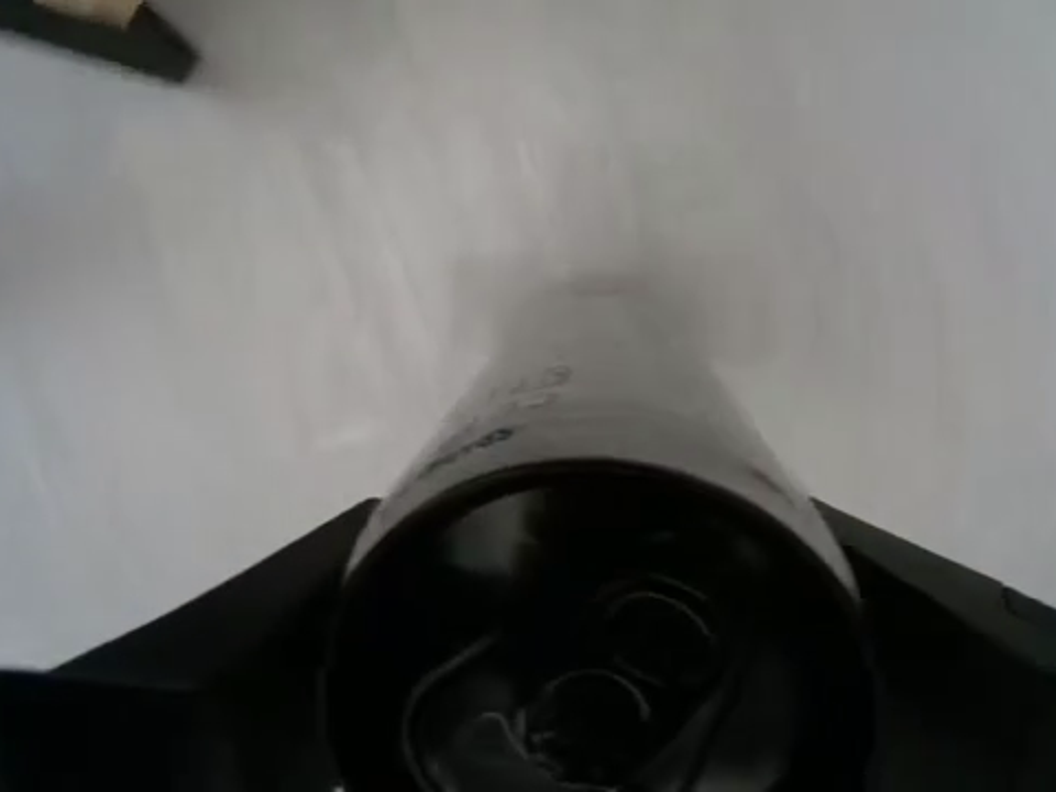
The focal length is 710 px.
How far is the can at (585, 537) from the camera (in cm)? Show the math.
Real span ≈ 4.9 cm
Edges: (360, 539), (831, 535)
Span in pixels = √((831 − 360)² + (539 − 535)²) = 471 px
Distance from the camera = focal length × real span ÷ span in pixels = 710 × 4.9 ÷ 471 = 7.4 cm
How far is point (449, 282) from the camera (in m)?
0.21
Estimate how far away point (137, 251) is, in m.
0.22
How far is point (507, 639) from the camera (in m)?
0.07
